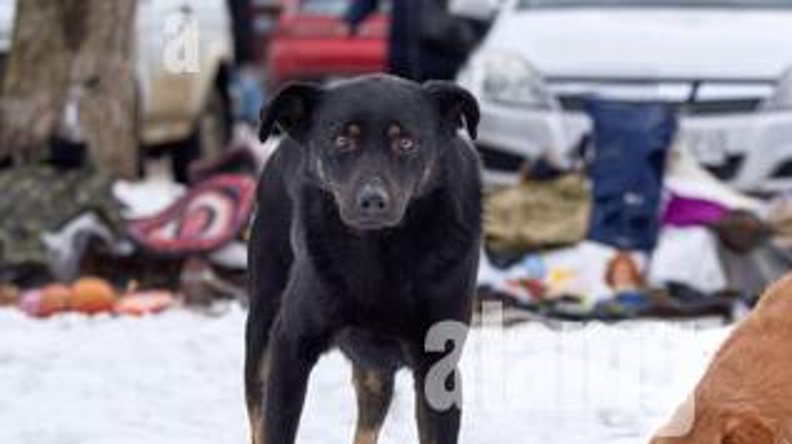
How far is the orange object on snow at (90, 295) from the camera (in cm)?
1053.1
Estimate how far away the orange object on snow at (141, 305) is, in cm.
1058.6
